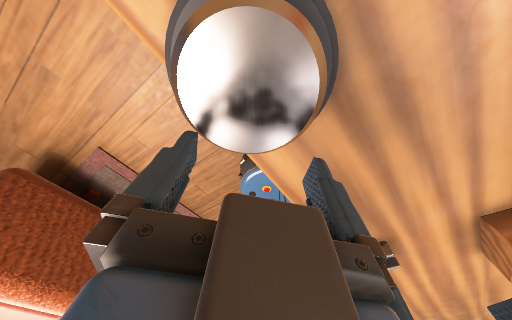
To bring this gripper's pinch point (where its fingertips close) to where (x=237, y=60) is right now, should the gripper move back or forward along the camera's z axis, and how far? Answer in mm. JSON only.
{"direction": "back", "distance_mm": 43}

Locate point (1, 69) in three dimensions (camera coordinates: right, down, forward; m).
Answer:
(-1.253, -0.446, 0.919)

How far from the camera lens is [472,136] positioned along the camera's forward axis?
210 mm

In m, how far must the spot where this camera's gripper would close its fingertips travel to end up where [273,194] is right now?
0.886

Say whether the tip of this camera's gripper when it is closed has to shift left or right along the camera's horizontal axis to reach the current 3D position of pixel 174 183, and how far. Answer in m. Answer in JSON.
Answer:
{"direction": "left", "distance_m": 0.046}

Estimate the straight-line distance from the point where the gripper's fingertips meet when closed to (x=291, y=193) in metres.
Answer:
0.138

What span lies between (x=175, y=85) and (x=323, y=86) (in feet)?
0.333

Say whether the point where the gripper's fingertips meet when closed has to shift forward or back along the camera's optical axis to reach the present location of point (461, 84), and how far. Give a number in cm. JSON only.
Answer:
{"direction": "forward", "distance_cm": 1.9}

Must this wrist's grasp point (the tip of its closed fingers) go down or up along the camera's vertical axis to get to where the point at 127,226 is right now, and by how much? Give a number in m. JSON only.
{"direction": "down", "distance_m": 0.023}

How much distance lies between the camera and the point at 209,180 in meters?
1.341

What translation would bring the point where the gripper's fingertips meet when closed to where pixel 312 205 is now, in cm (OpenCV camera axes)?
(4.3, 3.5, -2.0)

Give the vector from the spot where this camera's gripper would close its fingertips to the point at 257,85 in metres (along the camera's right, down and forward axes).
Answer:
(0.003, -0.049, -0.034)

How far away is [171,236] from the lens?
0.206 feet

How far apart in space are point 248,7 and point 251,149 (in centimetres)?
9.2

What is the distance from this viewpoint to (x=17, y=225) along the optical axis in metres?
0.909

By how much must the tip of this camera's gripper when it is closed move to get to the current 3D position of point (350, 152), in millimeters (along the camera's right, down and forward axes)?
(116, -8, 69)

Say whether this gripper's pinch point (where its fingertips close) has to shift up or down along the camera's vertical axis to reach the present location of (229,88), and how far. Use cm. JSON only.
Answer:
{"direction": "up", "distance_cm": 4.7}

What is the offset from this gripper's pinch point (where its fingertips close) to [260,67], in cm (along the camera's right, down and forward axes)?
(0.4, -5.7, -4.1)

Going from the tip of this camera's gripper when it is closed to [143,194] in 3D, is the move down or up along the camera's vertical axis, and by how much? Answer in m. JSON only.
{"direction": "down", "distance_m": 0.017}

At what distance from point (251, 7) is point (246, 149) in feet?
0.301
